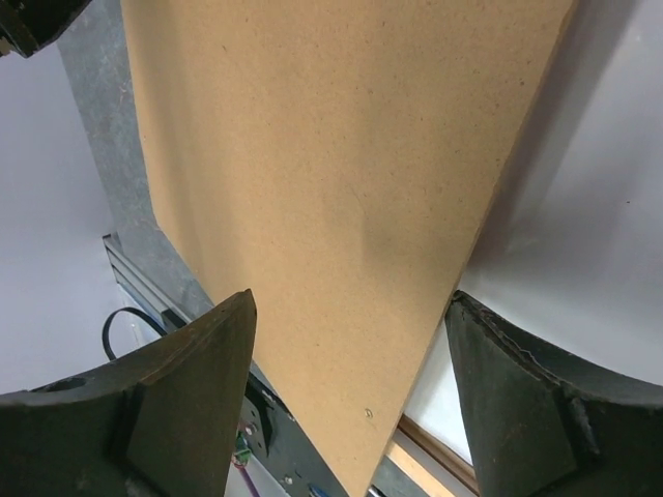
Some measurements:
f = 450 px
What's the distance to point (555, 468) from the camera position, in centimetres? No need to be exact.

That's 7 cm.

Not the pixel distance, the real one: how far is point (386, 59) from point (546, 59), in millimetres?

Looks like 57 mm.

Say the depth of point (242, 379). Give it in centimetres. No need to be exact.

Estimated at 13 cm.

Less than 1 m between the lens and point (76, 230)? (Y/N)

Y

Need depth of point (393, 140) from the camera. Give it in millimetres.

Depth: 164 mm.

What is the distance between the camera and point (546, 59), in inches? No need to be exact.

I'd estimate 4 in.

